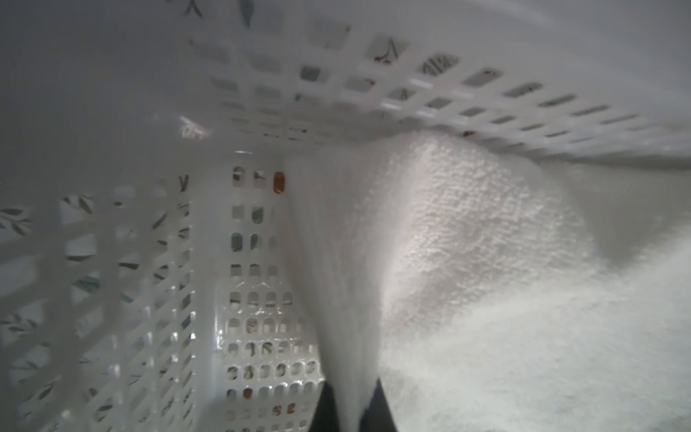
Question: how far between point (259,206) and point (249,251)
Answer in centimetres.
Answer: 2.5 cm

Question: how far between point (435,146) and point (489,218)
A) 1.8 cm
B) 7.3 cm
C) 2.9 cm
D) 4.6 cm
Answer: C

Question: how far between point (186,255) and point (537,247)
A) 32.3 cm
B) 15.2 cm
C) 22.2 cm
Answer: B

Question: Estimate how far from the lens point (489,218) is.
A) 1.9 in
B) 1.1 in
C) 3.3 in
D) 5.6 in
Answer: C

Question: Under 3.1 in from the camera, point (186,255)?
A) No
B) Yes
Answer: A

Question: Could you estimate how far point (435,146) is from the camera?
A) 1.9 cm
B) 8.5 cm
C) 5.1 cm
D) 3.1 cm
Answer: B

